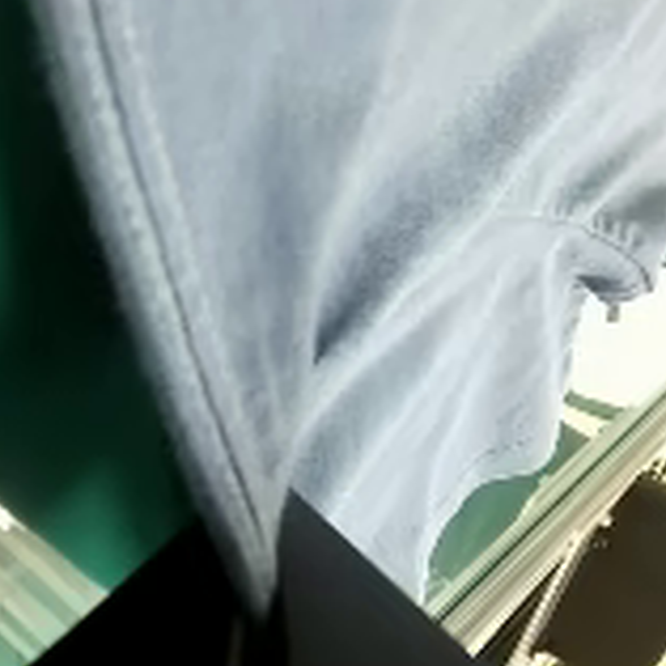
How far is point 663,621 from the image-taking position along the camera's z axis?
0.717 m

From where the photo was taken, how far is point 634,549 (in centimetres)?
72.3

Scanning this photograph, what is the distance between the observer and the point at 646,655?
719mm

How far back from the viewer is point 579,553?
2.321ft
